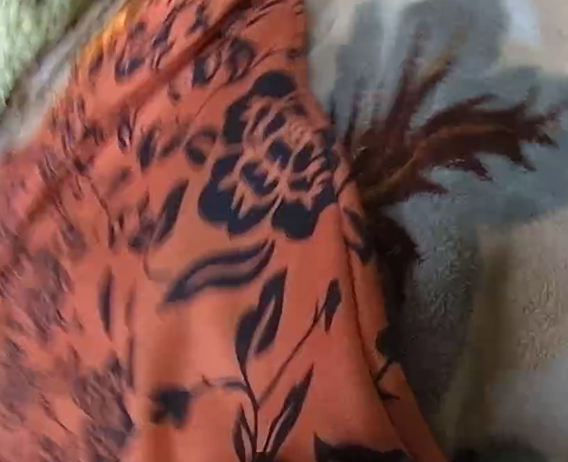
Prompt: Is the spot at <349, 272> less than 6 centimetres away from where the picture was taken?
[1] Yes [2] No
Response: 2

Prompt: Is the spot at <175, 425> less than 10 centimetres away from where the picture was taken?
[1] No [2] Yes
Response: 1

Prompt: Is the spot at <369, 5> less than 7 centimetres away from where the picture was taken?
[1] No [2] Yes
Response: 1

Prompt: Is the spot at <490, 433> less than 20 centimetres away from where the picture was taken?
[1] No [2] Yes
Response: 2

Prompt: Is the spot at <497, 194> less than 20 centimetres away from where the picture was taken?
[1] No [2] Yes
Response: 2

